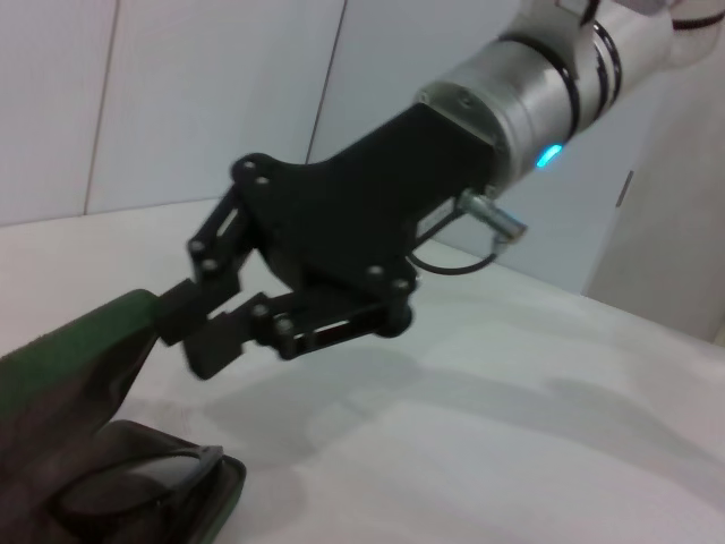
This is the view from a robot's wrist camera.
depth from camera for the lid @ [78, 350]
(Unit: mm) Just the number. 227
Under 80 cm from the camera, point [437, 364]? Yes
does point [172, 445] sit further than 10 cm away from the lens Yes
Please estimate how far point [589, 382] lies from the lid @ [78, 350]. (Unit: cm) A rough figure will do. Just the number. 44
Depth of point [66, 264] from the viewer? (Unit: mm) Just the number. 484
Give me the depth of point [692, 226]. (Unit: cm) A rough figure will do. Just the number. 161
